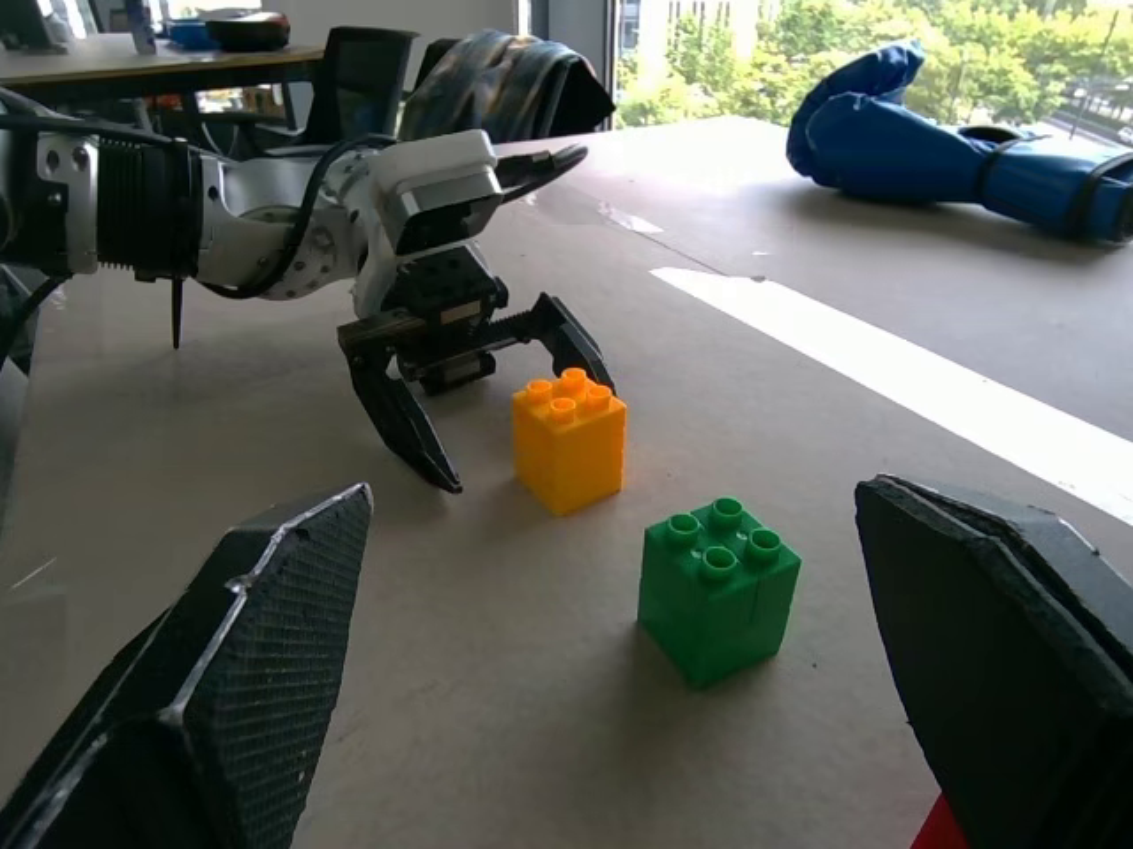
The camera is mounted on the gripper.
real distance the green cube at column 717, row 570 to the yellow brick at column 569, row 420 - 8.6 cm
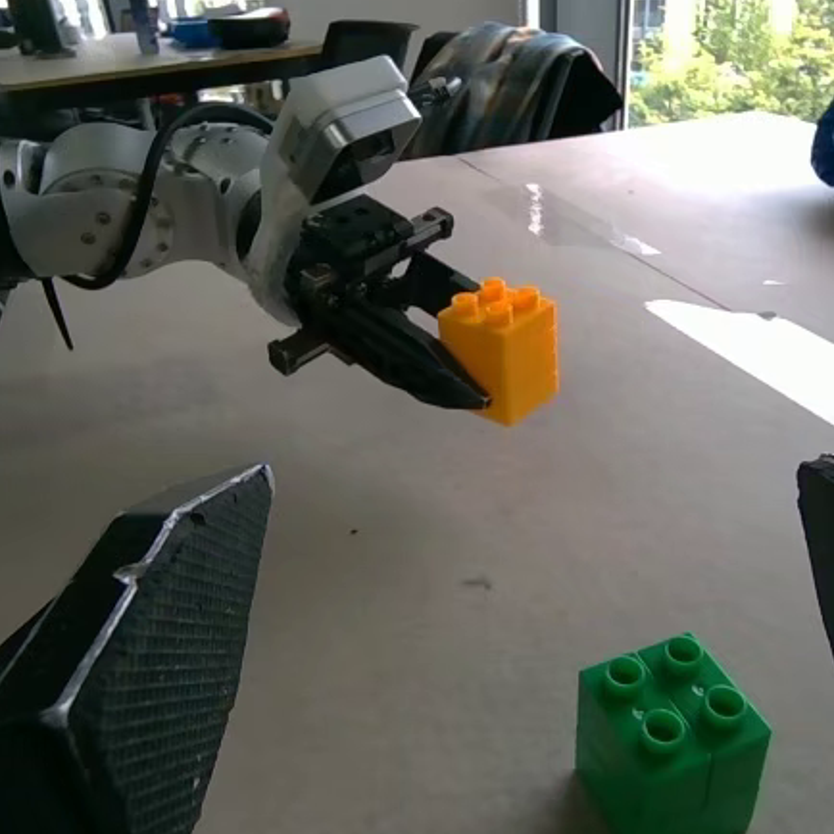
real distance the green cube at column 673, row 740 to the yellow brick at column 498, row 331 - 14.5 cm
